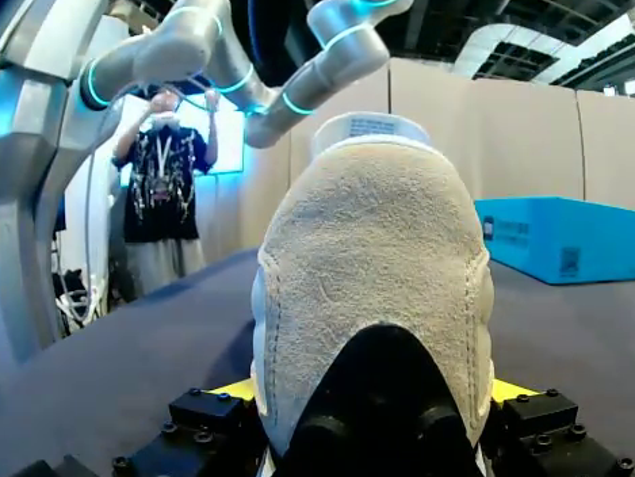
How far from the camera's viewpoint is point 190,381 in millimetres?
170

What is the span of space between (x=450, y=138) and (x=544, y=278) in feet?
5.122

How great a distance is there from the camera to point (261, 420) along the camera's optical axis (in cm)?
7.6

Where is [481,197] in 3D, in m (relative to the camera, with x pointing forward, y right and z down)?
(1.669, 1.074, -0.305)

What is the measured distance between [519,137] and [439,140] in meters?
0.583

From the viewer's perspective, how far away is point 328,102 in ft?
5.981

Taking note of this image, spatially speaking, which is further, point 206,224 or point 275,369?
point 206,224

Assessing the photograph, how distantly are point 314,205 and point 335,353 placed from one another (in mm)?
45

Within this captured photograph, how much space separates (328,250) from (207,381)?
5.98 inches

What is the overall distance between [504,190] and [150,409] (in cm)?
202.2

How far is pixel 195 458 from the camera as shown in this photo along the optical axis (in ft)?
0.170

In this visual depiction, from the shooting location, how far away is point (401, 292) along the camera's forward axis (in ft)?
0.250

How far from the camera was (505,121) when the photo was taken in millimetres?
1518

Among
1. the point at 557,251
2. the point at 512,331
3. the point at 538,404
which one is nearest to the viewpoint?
the point at 538,404

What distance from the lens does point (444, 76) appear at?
1587 millimetres

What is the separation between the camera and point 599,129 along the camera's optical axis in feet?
3.738

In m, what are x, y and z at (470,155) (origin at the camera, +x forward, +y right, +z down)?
(1.658, 0.989, -0.590)

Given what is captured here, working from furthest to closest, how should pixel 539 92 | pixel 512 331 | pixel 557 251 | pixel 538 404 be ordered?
pixel 539 92 > pixel 557 251 > pixel 512 331 > pixel 538 404

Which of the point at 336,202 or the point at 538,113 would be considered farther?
the point at 538,113

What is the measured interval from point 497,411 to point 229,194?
7.147 ft

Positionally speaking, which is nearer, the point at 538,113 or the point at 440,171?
the point at 440,171

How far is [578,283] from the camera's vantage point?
1.025 feet

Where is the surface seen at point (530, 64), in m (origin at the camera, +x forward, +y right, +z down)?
(3.601, 3.770, -3.605)
